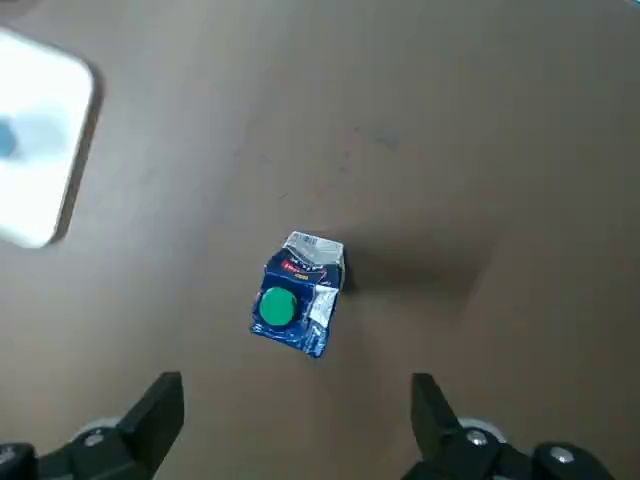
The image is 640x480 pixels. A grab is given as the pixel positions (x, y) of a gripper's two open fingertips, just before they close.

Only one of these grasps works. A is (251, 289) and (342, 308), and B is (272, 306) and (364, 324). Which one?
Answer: A

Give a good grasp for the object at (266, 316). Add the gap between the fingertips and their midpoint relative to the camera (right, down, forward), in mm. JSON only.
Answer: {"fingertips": [[251, 287], [342, 310]], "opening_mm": 90, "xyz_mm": [-23, 55, 368]}

